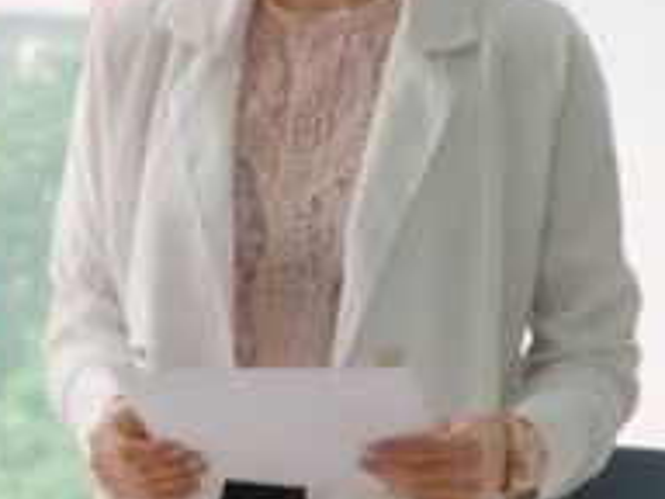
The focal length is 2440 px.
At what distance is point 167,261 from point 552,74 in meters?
0.38

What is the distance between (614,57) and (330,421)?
7.48 ft

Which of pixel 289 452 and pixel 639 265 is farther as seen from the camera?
pixel 639 265

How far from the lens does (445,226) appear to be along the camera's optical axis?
212 centimetres

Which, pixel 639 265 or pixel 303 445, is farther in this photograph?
pixel 639 265

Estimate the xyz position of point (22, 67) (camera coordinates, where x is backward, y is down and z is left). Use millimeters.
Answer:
(-4378, -329, 559)

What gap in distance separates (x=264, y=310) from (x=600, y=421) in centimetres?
31

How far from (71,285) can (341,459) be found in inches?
17.0

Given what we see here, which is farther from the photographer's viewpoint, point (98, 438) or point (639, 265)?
point (639, 265)

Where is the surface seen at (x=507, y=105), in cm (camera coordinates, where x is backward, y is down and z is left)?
(-217, -13, -15)

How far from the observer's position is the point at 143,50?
2.24m

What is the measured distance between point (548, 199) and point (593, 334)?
0.13 meters

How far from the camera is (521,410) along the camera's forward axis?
6.83 ft

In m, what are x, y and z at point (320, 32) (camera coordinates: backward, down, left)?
(-2.25, -0.20, 0.01)

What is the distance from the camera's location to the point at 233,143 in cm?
217

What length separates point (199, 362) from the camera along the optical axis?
7.02ft

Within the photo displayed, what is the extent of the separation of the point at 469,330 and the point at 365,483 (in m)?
0.19

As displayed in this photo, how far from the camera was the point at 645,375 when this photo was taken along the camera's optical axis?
13.4 ft

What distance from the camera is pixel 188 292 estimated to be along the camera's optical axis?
84.6 inches

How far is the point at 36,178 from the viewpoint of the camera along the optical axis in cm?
443

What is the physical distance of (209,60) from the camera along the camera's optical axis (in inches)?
86.9
